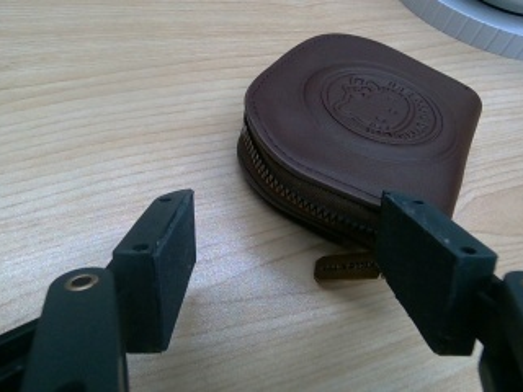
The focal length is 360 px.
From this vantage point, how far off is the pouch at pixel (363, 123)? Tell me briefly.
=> From where the picture was taken, the pouch at pixel (363, 123) is about 13.4 centimeters away.
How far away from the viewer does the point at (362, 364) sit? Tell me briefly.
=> The camera is separated from the point at (362, 364) by 11.4 centimeters.
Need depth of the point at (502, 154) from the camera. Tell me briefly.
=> The camera is separated from the point at (502, 154) by 18.5 centimeters.
